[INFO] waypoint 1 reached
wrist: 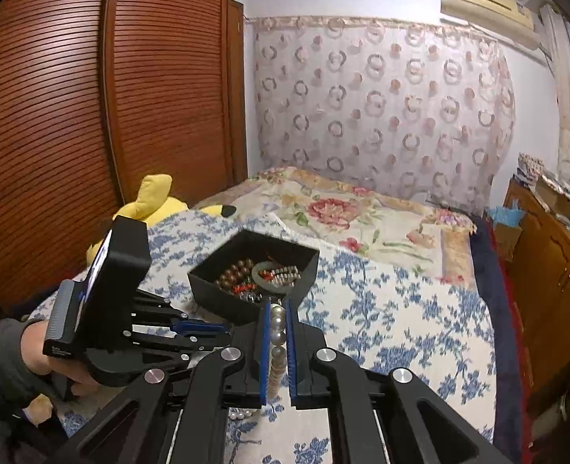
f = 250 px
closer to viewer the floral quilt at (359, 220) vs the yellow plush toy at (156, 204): the yellow plush toy
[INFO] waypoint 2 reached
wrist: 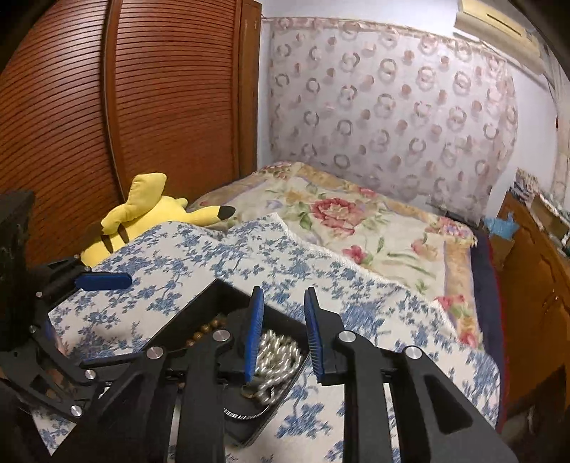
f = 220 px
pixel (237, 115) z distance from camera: 109 cm
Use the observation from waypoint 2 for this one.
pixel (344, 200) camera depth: 112 cm
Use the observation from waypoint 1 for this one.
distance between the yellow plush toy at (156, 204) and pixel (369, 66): 188 cm
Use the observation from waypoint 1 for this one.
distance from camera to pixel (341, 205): 126 cm
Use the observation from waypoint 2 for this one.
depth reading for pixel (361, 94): 145 cm
